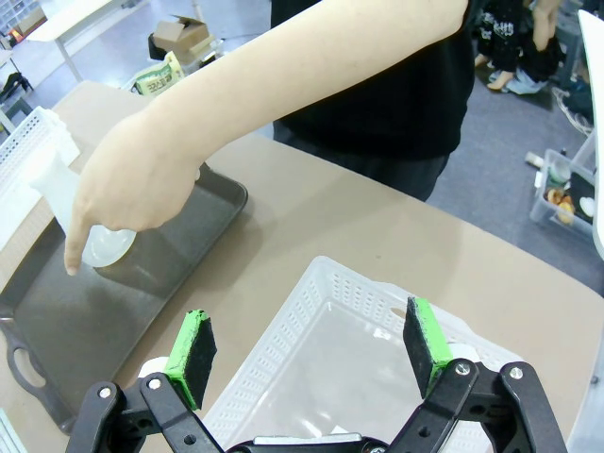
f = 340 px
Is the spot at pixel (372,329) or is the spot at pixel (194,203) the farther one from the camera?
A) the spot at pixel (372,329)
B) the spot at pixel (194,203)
B
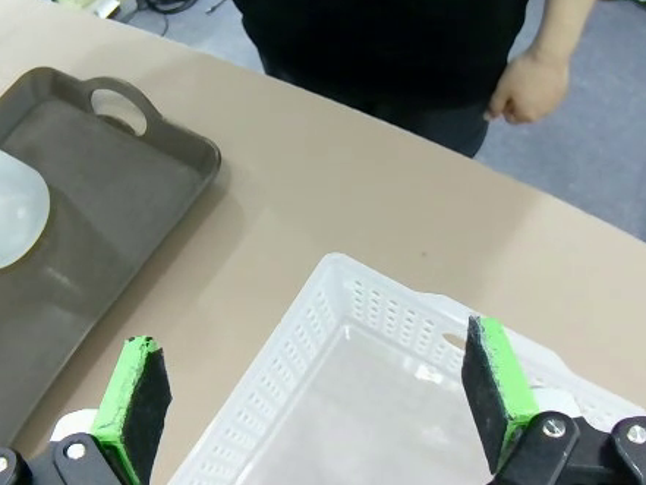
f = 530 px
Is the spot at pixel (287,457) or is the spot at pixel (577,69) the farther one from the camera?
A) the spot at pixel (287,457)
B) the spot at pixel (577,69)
B
